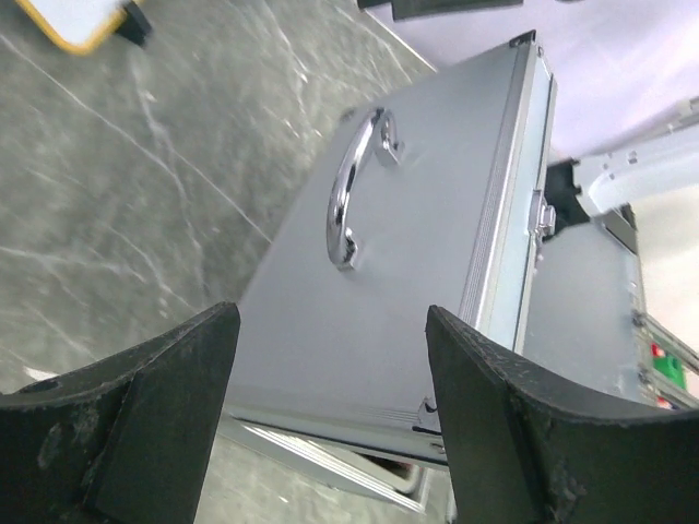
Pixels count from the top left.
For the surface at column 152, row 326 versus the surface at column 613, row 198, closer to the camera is the surface at column 152, row 326.
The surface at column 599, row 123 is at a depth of 80.4 centimetres.
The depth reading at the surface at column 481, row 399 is 9.5 centimetres.
